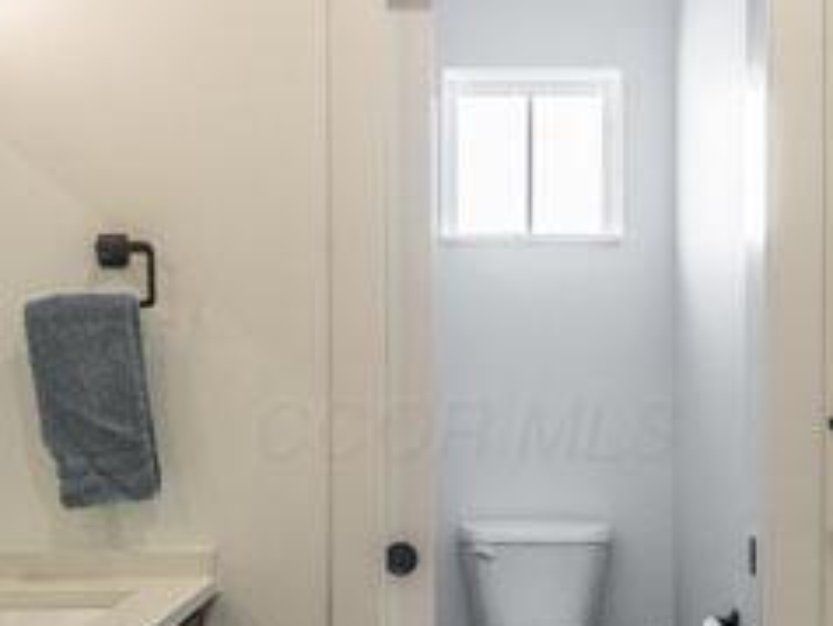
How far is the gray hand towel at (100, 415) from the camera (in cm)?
217.8
